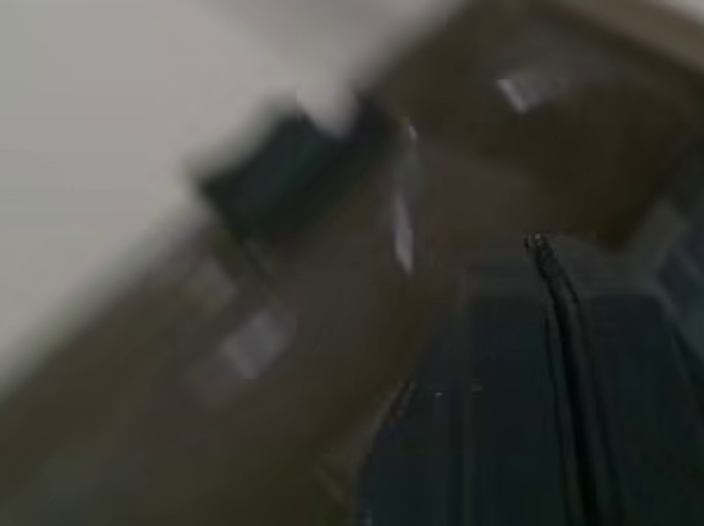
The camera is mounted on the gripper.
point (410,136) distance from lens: 22.2 cm
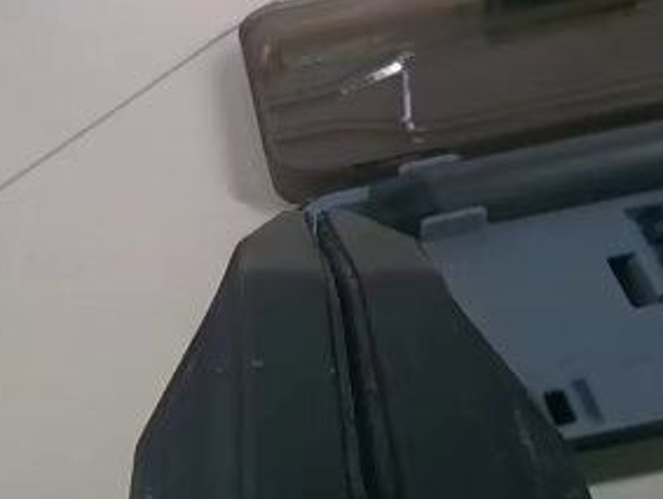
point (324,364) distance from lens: 7.0 cm
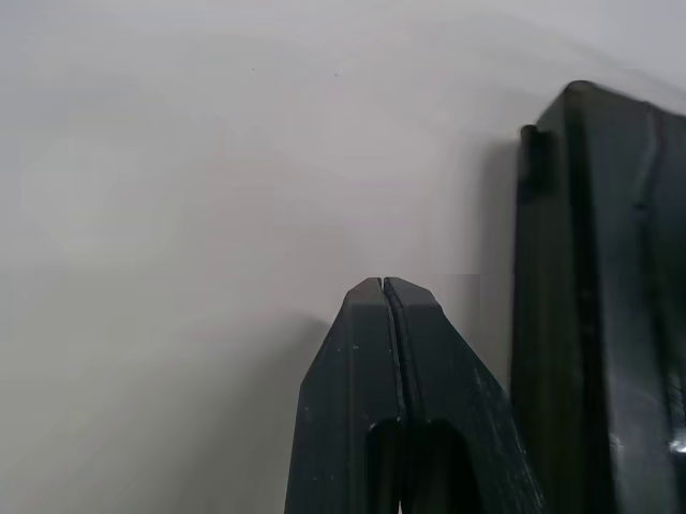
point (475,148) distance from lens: 13.8 cm
